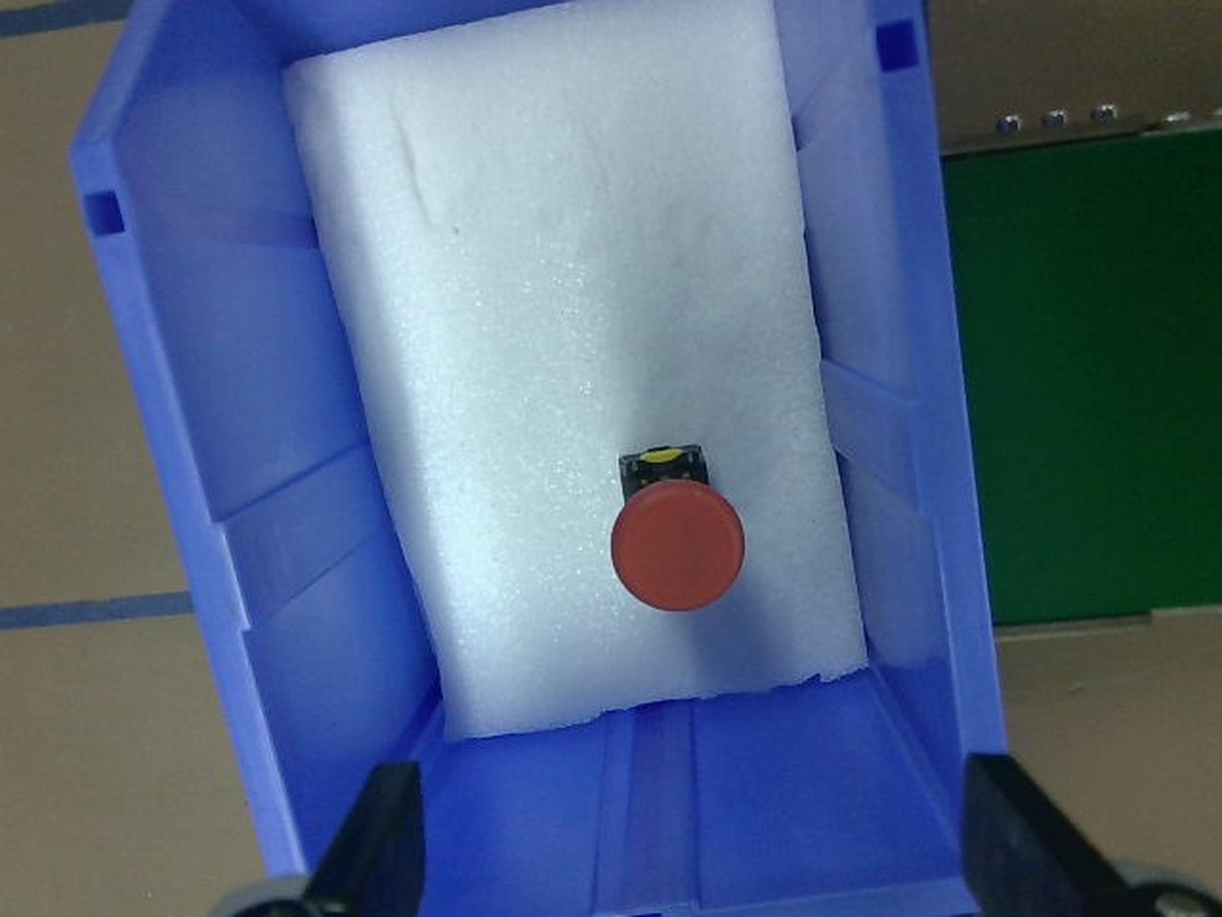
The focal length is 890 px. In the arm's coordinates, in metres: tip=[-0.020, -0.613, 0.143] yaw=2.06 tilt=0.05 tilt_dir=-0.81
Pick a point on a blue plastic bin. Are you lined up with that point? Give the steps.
Blue plastic bin: pixel (791, 801)
Going straight down, the gripper lands at: (677, 608)
Gap right in the picture ≈ 0.033 m
Gap up in the picture ≈ -0.057 m
Picture right, in the arm's axes = (cos(yaw), sin(yaw)) = (cos(2.06), sin(2.06)) = (-0.470, 0.883)
Picture up, in the arm's axes = (-sin(yaw), cos(yaw)) = (-0.883, -0.470)
Move = gap right × picture right + gap up × picture up = 0.033 × (-0.470, 0.883) + (-0.057) × (-0.883, -0.470) = (0.035, 0.056) m
New position = tip + move = (-0.020, -0.613) + (0.035, 0.056) = (0.015, -0.557) m
Length of the move = √(0.035² + 0.056²) = 0.066 m
Lined up (within 0.02 m)? 0.066 ≥ 0.02, so no
